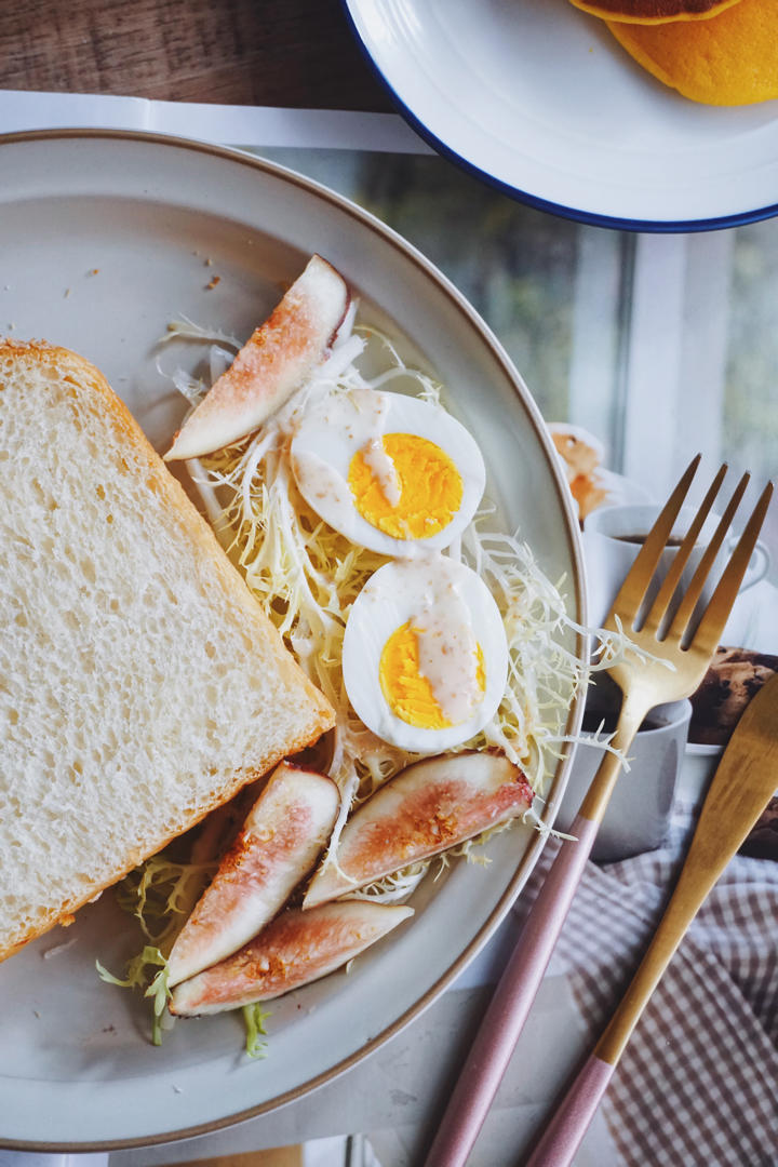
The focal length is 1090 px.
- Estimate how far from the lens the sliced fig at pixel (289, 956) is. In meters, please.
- About 0.283 meters.
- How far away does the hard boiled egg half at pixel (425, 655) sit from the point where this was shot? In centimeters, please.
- About 28.0 centimeters.
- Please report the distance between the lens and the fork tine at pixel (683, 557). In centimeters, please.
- About 30.7 centimeters.
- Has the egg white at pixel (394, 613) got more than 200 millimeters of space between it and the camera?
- Yes.
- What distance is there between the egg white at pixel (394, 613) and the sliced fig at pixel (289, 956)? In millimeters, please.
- About 93 millimeters.
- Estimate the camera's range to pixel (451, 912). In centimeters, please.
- About 29.1 centimeters.
